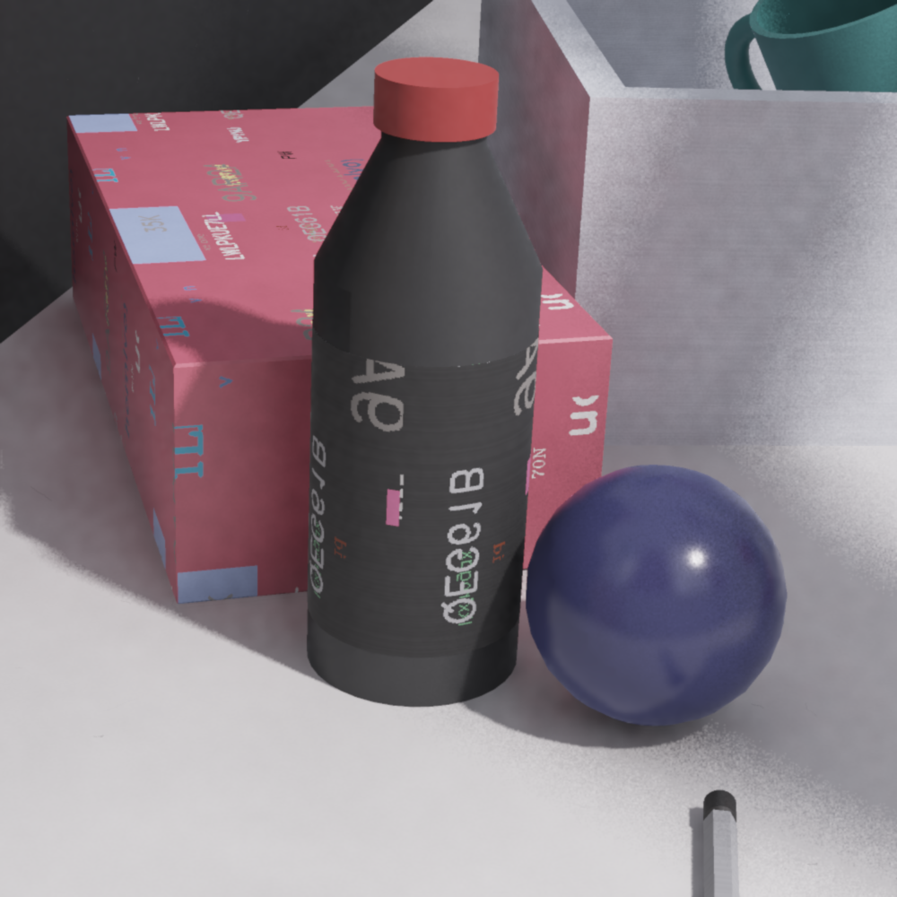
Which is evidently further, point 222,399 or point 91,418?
point 91,418

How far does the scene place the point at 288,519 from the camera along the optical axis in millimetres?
569

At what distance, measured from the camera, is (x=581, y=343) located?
0.57 m

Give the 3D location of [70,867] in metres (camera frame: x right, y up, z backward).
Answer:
(-0.086, -0.095, -0.458)

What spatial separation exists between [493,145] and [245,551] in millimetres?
351

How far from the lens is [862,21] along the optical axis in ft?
2.33

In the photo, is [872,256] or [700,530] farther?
[872,256]

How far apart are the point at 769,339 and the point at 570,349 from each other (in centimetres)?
12.5

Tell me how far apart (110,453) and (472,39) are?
62.8cm

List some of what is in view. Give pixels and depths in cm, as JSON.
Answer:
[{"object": "ball", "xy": [656, 595], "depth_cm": 48.5}]

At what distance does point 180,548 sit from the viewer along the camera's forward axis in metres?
0.56

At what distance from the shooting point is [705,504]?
0.50 meters

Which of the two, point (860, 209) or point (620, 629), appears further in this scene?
point (860, 209)

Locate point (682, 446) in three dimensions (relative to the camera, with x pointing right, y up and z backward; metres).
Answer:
(0.079, 0.001, -0.686)

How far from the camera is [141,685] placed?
530 millimetres

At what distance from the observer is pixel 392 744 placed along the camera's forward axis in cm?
51.0

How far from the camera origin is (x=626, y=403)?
26.71 inches

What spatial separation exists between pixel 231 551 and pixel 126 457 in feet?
0.34
